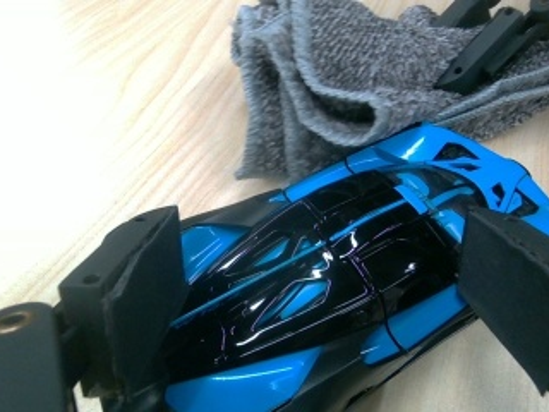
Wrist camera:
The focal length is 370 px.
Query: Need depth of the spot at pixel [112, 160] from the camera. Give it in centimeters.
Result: Roughly 16.5 cm.
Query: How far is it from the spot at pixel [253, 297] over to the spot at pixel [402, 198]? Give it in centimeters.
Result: 5.3 cm
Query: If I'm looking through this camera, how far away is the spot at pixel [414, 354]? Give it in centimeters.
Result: That's 9.6 cm.
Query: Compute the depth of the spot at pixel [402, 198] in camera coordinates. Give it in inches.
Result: About 4.3 in.
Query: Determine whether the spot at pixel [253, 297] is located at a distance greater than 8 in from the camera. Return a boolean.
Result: False
